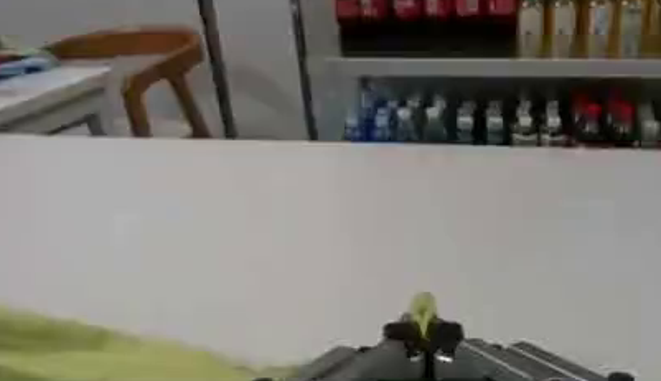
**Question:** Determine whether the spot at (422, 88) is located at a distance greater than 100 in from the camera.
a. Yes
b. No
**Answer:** b.

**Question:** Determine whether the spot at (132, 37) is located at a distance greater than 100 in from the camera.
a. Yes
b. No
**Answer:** b.

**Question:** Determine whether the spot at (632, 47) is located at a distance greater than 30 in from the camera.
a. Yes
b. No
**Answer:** a.

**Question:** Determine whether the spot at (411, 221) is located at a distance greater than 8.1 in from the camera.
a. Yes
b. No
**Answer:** a.

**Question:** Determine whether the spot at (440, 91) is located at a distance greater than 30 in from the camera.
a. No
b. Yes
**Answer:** b.

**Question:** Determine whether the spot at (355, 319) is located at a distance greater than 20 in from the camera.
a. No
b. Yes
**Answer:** a.

